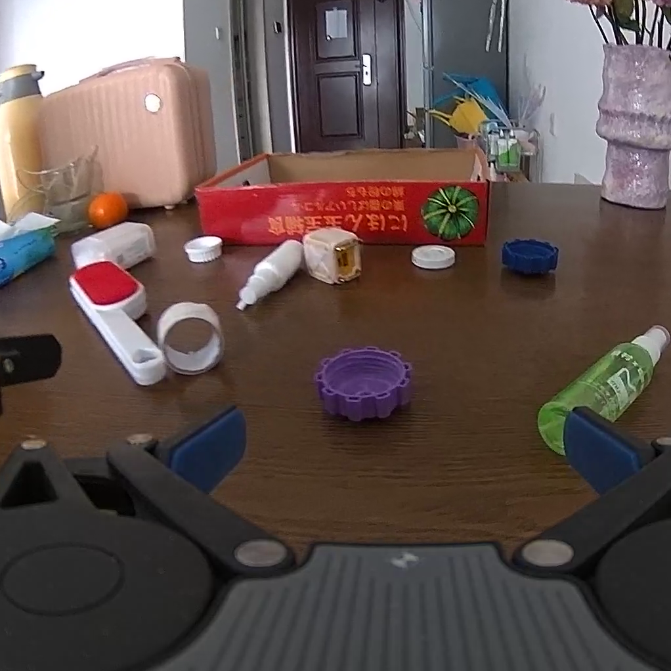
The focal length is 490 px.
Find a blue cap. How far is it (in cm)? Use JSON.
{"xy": [530, 256], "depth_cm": 42.8}
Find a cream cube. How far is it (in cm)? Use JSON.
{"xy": [333, 255], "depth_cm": 41.6}
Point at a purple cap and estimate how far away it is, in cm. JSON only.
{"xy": [364, 383], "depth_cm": 27.7}
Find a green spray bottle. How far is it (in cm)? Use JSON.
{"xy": [605, 386], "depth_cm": 23.8}
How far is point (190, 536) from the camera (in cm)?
5.7
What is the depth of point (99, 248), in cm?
45.0
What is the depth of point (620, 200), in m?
0.665
